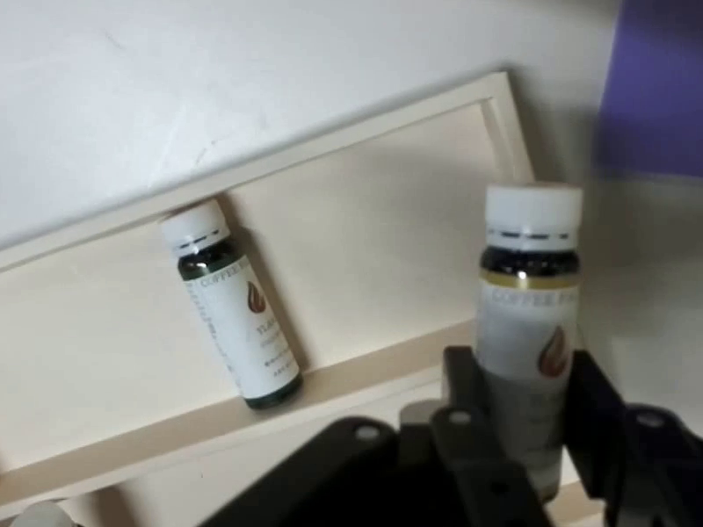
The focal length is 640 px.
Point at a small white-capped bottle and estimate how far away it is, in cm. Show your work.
Location: (528, 299)
Endpoints: (475, 337), (580, 346)
Size in the image = sqrt((580 - 475)^2 + (346 - 337)^2) = 105 px
Real size: about 2.7 cm
Depth = focal length * real size / size in the image = 640 * 2.7 / 105 = 16.5 cm
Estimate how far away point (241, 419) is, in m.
0.250
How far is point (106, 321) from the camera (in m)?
0.252
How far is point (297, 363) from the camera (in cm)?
25.3
